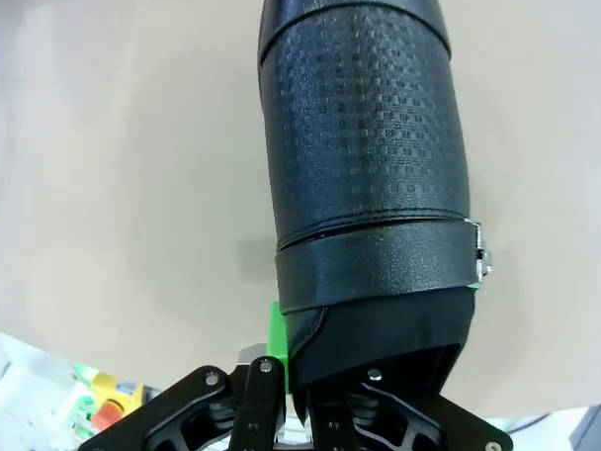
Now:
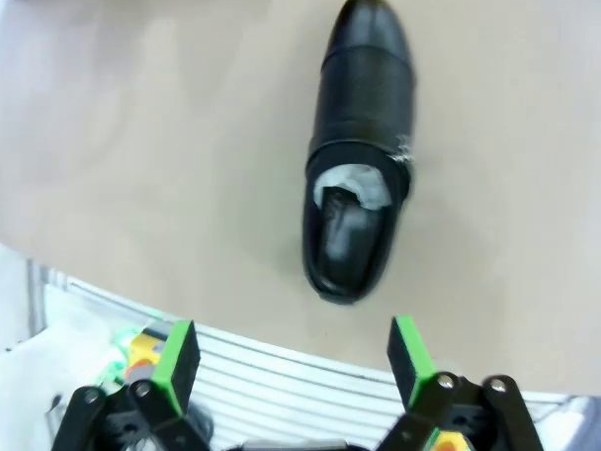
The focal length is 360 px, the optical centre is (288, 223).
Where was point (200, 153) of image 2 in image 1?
[104, 185]
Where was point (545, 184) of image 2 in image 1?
[578, 185]
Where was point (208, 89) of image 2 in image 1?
[100, 94]
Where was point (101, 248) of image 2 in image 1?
[25, 305]
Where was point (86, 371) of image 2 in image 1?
[54, 417]
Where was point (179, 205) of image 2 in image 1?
[93, 253]
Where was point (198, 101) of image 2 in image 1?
[90, 113]
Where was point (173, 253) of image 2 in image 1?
[101, 310]
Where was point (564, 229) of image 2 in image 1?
[596, 239]
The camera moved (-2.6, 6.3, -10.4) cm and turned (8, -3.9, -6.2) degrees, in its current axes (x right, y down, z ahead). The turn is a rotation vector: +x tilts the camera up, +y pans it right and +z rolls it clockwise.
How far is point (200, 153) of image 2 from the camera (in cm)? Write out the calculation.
Same point in image 1: (104, 185)
Lens distortion: too large to triangulate
Estimated depth ≈ 35.1 cm
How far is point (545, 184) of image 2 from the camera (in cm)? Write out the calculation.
Same point in image 1: (578, 185)
Lens distortion: too large to triangulate
Estimated depth ≈ 29.5 cm
